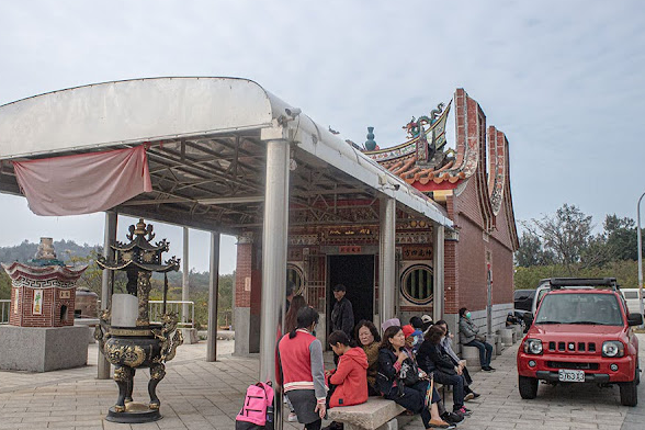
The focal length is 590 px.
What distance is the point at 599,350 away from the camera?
8504 millimetres

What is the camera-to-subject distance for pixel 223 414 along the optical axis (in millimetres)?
7687

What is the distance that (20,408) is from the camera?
25.1 feet

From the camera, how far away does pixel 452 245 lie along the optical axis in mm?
14110

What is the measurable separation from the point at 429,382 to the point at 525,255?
49.8 metres

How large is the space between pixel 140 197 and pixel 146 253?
3477 millimetres

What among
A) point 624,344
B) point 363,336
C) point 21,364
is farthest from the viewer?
point 21,364

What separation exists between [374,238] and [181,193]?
5287mm

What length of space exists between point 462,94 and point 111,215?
34.3 feet

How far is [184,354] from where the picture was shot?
15.0m

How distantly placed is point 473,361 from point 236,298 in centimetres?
613

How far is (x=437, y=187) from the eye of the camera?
14.2 m

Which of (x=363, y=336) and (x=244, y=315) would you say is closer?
(x=363, y=336)

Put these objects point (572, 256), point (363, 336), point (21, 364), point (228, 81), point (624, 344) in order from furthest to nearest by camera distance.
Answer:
point (572, 256) > point (21, 364) > point (624, 344) > point (363, 336) > point (228, 81)

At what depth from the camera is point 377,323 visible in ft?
45.8

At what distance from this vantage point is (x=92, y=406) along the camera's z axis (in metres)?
7.93

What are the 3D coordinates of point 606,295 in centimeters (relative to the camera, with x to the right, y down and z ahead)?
(475, 136, 1001)

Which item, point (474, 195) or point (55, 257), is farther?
point (474, 195)

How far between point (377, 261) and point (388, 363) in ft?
25.6

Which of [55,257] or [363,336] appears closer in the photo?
[363,336]

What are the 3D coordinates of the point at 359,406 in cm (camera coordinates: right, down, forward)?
(38, 200, 610)

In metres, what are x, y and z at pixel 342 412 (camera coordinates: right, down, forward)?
(0.20, 2.01, 5.91)

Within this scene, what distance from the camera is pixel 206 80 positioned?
5.83 meters
